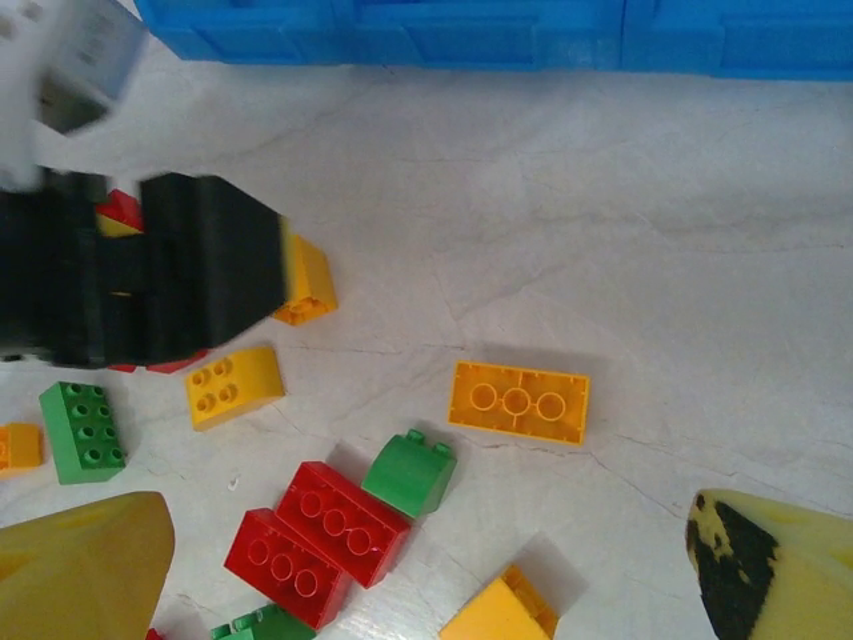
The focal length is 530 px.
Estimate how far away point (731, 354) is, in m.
0.24
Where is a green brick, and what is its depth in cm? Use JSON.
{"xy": [77, 416], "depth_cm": 32.9}
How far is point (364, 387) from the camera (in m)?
0.30
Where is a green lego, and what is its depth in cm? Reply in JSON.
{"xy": [409, 474], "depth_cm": 24.8}
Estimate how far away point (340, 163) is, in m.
0.34
